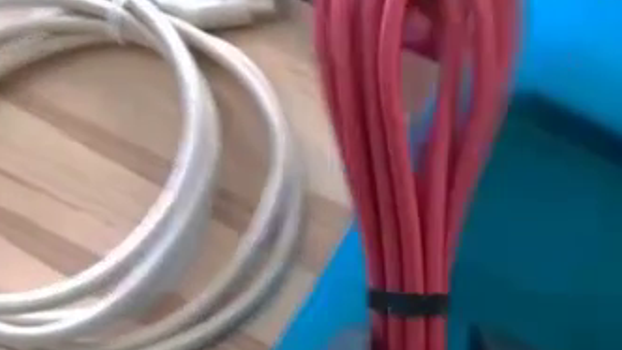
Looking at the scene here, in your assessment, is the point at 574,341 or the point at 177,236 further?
the point at 177,236

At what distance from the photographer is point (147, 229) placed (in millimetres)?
213

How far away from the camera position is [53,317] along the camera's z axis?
0.215 metres

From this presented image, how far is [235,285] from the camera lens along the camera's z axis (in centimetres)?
21.3

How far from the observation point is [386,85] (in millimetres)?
90

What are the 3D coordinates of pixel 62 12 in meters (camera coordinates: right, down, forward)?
(-0.101, -0.066, 0.270)

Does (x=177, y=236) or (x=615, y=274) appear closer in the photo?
(x=615, y=274)

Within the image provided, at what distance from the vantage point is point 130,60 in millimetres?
258

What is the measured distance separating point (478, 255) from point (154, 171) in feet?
0.404

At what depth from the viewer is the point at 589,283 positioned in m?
0.193

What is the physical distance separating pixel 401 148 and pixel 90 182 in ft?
0.571

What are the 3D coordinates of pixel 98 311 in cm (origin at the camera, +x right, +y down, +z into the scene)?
(-7.2, 4.7, 21.0)

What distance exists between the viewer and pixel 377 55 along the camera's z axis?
0.295 feet

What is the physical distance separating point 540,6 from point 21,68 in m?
0.201

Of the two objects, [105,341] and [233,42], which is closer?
[105,341]

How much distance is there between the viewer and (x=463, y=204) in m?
0.093

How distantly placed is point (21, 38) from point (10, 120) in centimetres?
3.9

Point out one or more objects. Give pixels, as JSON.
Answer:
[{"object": "black tie", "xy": [407, 300]}]
